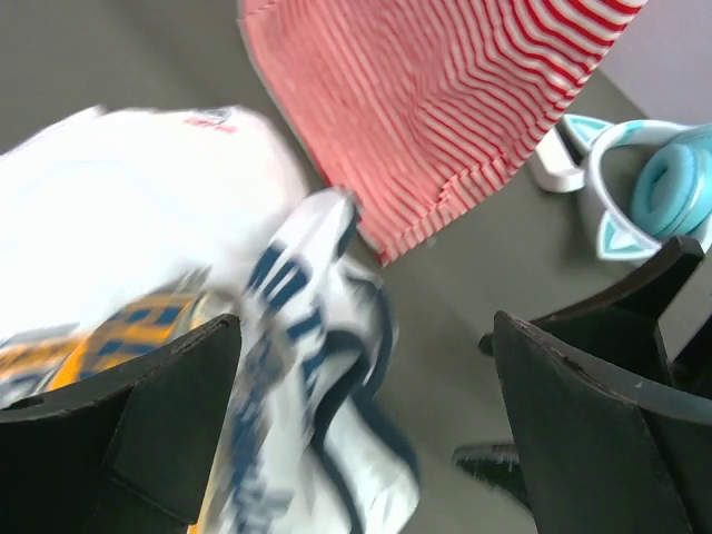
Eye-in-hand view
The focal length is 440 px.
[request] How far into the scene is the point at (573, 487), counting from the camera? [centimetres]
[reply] approx. 9.0 centimetres
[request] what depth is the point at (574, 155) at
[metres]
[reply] approx. 0.421 metres
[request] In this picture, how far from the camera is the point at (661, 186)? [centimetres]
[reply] approx. 39.2 centimetres
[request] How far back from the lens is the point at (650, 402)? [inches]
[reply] approx. 2.8 inches
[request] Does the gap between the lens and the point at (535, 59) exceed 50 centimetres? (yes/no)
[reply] no
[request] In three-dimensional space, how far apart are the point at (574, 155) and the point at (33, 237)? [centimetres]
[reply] approx. 43.8 centimetres
